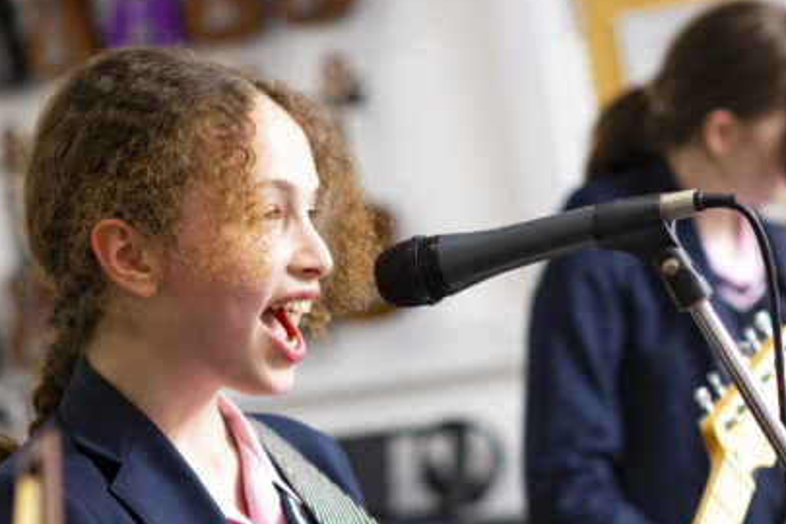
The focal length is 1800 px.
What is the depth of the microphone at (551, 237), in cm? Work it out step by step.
Opposite edges: (373, 271), (735, 206)
Actual size across the line of sight ≈ 31.0 cm
Size in pixels = √((735 - 373)² + (271 - 206)²) = 368 px
Distance = focal length · actual size / size in pixels = 1800 · 31.0 / 368 = 151.6 cm
